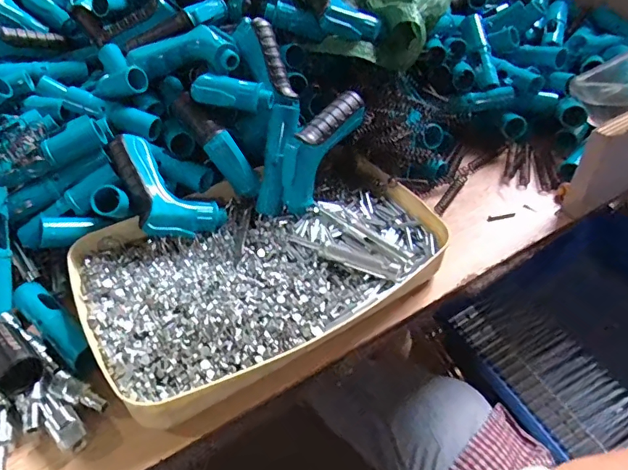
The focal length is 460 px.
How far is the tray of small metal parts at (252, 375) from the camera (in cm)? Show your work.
Edge pixels: (92, 354), (416, 194)
Actual size ≈ 35.5 cm
Apparent size = √((416 - 92)² + (354 - 194)²) = 361 px
Depth = focal length × actual size / apparent size = 460 × 35.5 / 361 = 45.2 cm
